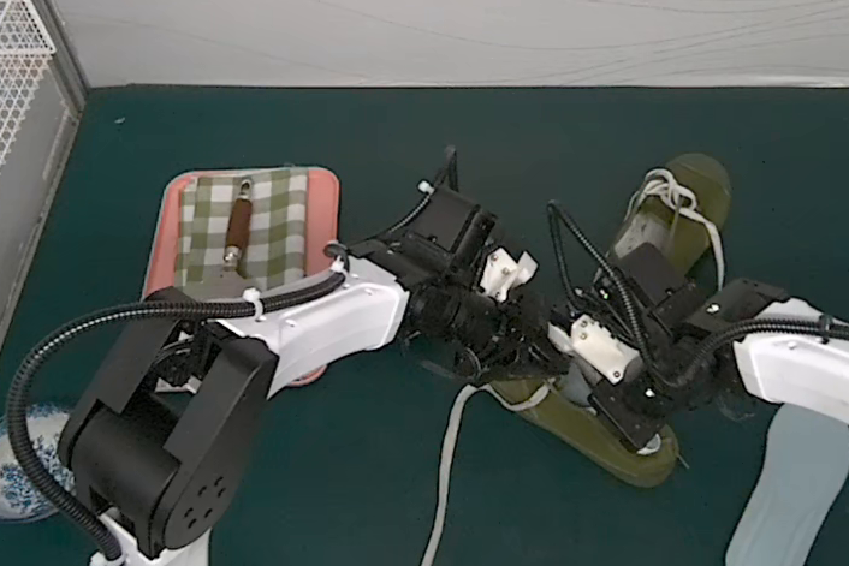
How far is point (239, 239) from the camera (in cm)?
105.6
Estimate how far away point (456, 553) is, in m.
0.848
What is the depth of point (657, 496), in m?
0.876
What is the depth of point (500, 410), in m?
0.902
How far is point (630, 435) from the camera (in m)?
0.780
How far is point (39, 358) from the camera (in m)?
0.476
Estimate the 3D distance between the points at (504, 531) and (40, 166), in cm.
77.5
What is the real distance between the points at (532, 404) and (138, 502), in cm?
46.1
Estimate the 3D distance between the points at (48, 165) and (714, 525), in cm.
94.1
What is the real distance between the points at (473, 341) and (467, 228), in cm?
10.7
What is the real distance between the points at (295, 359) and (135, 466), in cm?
11.0
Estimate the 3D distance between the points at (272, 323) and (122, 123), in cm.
74.7
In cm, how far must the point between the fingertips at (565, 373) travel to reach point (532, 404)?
4.7
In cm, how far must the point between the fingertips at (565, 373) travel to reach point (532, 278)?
9.9
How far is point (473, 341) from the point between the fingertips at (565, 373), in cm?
12.7
